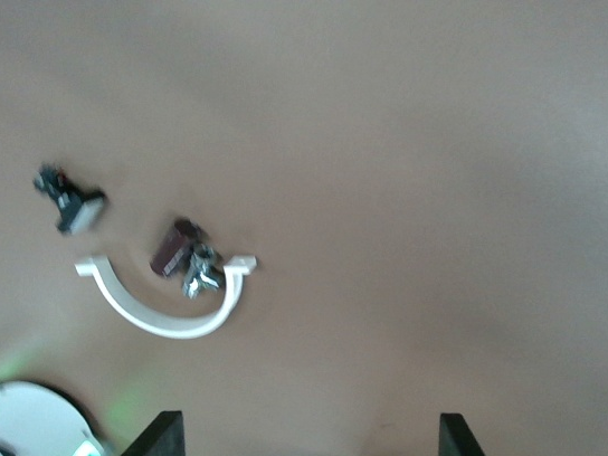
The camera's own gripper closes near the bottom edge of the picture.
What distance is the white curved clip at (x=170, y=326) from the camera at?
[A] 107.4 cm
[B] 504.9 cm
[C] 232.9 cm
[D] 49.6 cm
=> D
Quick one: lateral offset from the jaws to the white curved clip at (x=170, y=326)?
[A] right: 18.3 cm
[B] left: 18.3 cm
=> B
